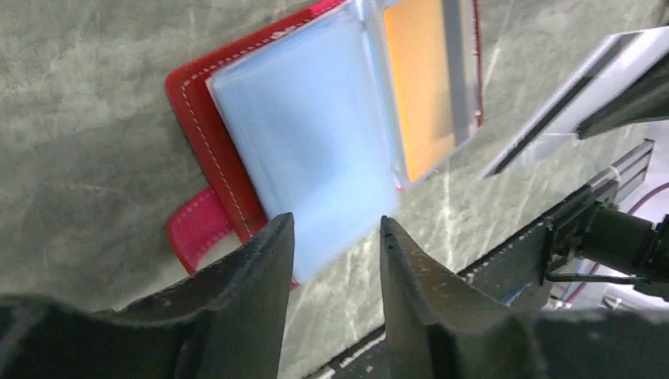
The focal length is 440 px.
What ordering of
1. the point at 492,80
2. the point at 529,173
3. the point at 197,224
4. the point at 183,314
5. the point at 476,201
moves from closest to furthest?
the point at 183,314
the point at 197,224
the point at 492,80
the point at 476,201
the point at 529,173

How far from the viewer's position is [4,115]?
10.9 centimetres

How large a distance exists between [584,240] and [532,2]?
0.30 meters

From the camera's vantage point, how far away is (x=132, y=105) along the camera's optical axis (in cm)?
12.8

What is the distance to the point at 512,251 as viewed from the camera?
0.37 meters

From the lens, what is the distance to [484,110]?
0.26m

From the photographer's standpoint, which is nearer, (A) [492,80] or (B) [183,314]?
(B) [183,314]

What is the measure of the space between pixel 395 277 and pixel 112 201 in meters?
0.09

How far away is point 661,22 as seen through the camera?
478 mm

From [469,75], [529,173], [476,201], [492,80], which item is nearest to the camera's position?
[469,75]

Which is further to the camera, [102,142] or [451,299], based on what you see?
[102,142]

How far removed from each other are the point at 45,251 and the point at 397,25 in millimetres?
143

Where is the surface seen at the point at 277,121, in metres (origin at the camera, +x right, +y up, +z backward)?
(-0.019, 0.024, -0.151)

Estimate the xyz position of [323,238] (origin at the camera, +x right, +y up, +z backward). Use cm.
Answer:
(-0.4, -2.0, -18.4)

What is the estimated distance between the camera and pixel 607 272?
0.49 meters

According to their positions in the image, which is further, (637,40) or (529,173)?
(529,173)

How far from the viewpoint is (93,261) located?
136 mm

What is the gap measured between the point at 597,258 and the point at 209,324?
498 mm

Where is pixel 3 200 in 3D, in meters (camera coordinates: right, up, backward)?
(-0.085, -0.003, -0.115)

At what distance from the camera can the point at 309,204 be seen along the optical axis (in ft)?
0.57

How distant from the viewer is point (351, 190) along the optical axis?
18.5 centimetres

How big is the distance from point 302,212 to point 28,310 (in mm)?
136
